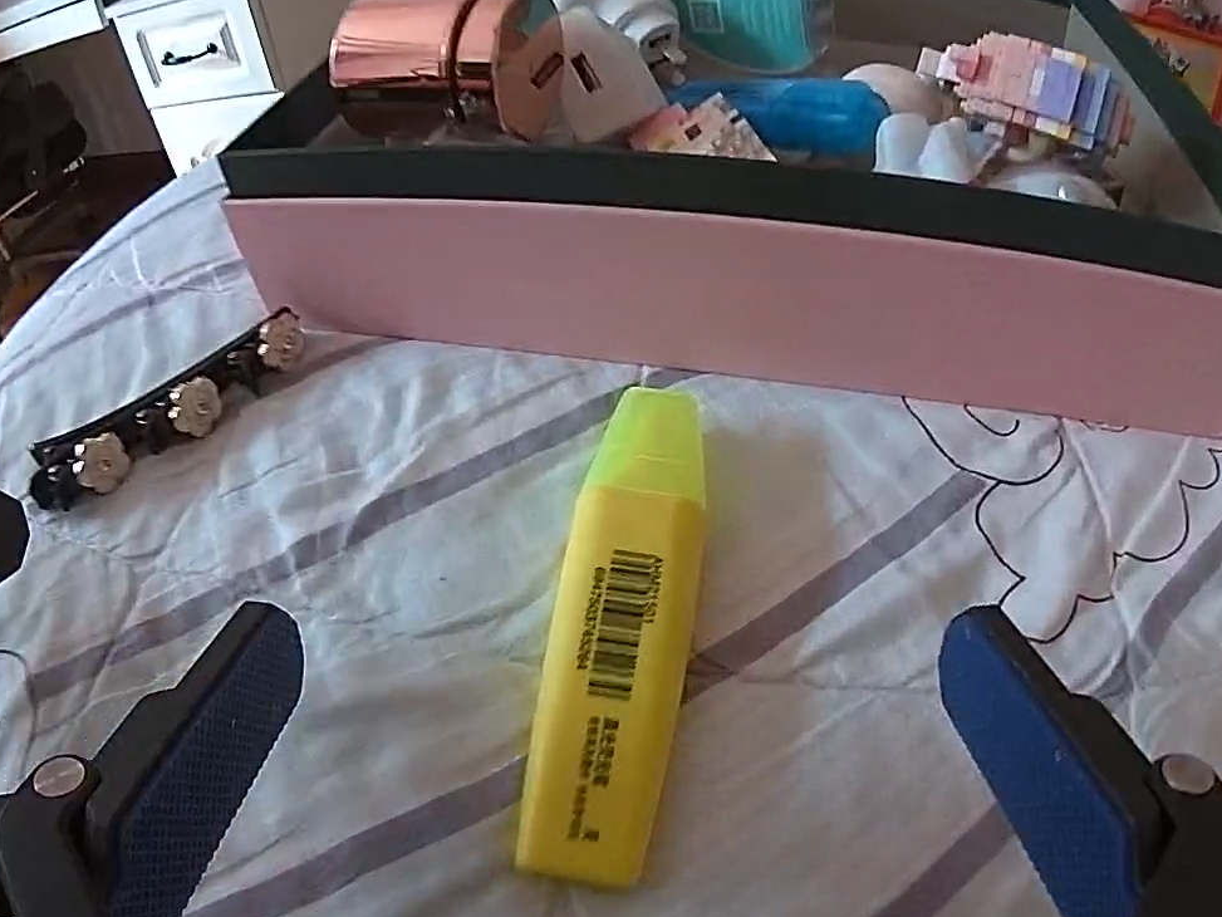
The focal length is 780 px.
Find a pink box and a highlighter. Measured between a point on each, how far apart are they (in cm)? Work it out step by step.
Pink box: pixel (756, 303), depth ≈ 17.3 cm
Highlighter: pixel (627, 661), depth ≈ 12.9 cm
Difference in the image plane ≈ 7.3 cm
Depth difference = 17.3 - 12.9 = 4.4 cm
Straight-line distance = √(difference in the image plane² + depth difference²) = √(7.3² + 4.4²) = 8.5 cm
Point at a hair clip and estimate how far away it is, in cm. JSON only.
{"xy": [166, 416], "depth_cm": 18.4}
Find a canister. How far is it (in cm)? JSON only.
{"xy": [430, 52], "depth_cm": 18.1}
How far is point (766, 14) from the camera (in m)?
0.281
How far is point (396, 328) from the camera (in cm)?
20.8
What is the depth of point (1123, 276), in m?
0.140
